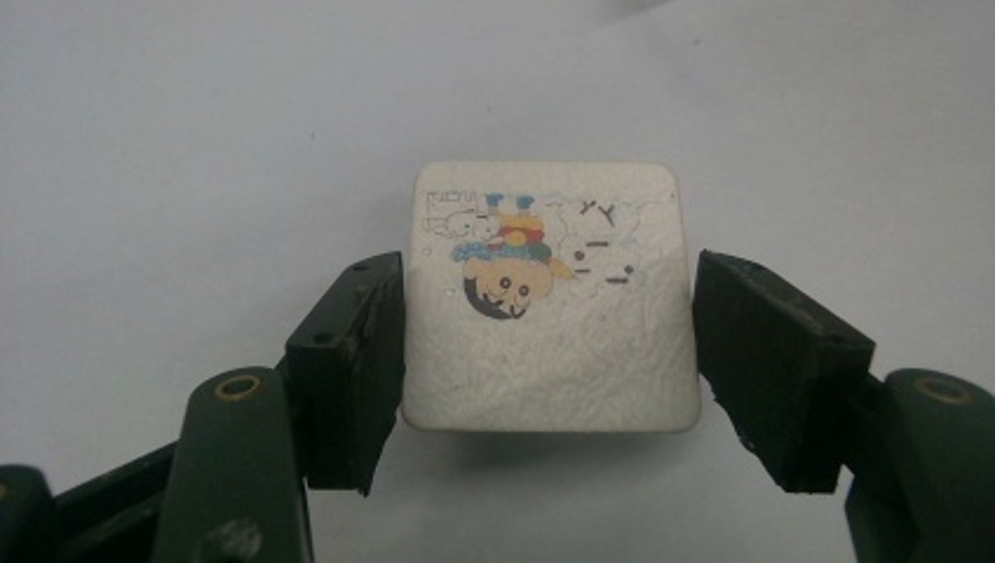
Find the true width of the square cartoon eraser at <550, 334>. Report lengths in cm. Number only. 5.1
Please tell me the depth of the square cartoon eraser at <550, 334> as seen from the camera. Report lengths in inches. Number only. 3.5
